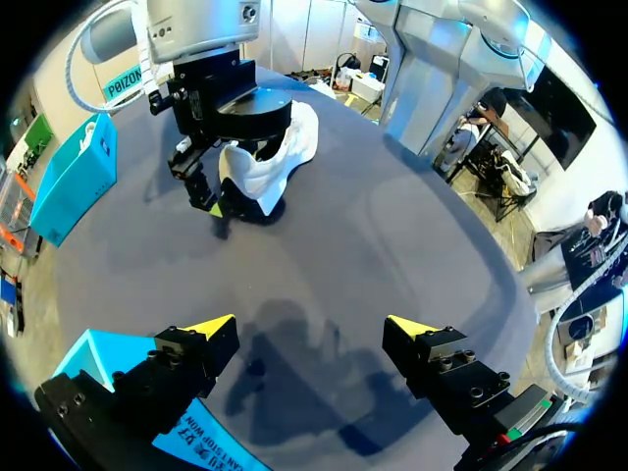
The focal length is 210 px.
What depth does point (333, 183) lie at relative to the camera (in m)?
0.365

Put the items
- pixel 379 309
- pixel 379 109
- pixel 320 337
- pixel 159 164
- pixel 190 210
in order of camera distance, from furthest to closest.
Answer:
pixel 379 109 → pixel 159 164 → pixel 190 210 → pixel 379 309 → pixel 320 337

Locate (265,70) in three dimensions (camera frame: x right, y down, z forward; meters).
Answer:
(-0.189, -0.690, 0.615)

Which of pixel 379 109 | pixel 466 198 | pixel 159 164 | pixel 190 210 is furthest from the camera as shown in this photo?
pixel 379 109

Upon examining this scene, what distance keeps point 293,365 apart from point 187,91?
32.4 cm

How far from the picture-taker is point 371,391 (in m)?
0.224

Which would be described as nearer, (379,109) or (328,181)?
(328,181)

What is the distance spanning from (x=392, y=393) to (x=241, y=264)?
29.4 cm

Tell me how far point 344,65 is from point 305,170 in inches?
102.75

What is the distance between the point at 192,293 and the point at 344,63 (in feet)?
9.472

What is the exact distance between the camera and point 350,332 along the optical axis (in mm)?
259

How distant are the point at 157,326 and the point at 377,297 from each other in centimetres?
33.5

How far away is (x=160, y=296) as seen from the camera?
9.75 inches

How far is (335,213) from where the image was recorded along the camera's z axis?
337 millimetres

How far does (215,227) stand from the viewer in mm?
307

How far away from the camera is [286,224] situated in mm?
320

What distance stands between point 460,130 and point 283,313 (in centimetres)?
170.3

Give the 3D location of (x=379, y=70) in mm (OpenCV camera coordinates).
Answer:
(812, -2062, 1785)

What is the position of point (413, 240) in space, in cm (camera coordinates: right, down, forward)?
(17.6, 0.1, 33.0)

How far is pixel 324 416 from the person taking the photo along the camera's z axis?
8.02 inches

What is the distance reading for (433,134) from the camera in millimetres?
645

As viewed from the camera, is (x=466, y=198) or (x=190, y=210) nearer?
(x=190, y=210)
